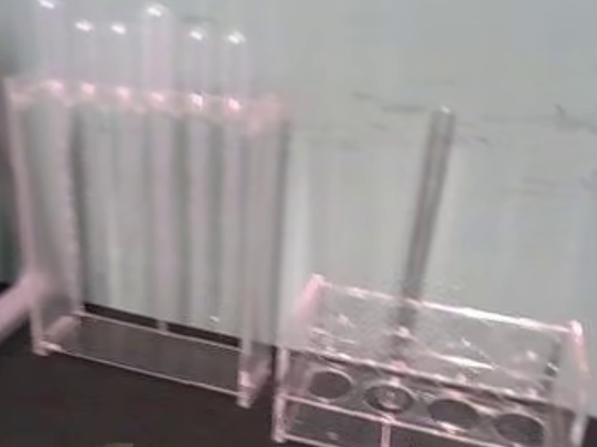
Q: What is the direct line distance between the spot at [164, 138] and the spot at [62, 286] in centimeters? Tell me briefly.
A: About 12.9 centimeters, straight-line.
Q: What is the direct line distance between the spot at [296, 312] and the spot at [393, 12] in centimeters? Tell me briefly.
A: About 18.0 centimeters, straight-line.
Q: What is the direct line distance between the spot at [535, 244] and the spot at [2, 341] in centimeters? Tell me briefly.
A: About 35.4 centimeters, straight-line.
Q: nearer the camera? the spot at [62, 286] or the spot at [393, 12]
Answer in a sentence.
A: That would be the spot at [393, 12].
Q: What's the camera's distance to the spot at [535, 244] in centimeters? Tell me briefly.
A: Estimated at 40.5 centimeters.
